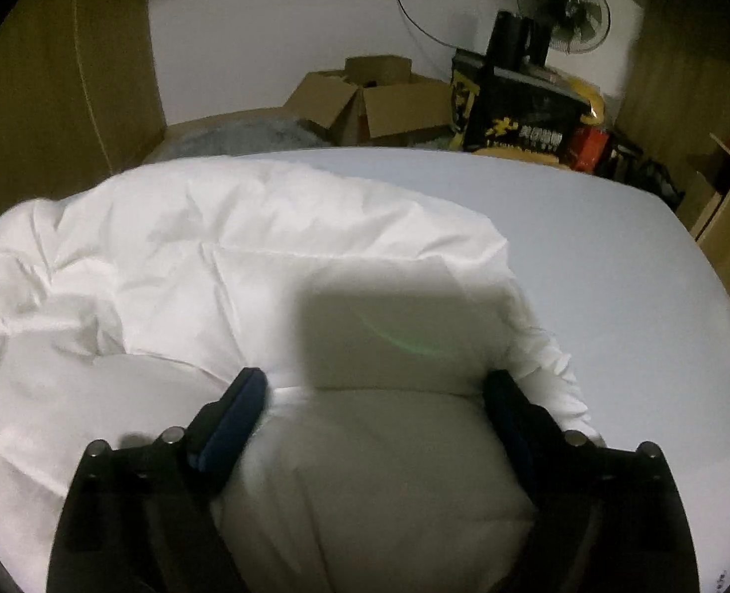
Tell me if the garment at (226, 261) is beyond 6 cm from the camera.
Yes
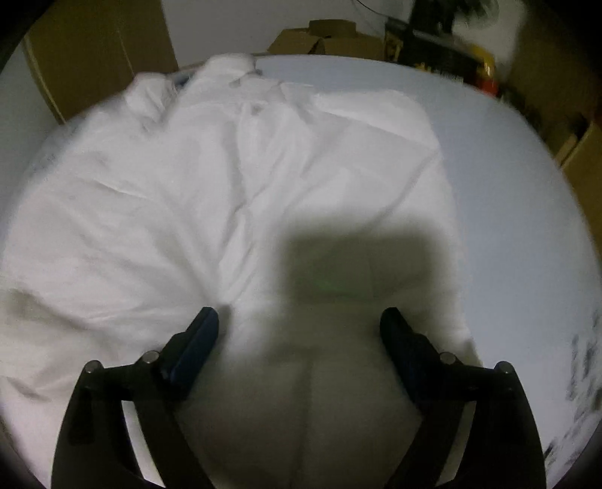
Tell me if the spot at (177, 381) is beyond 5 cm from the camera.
Yes
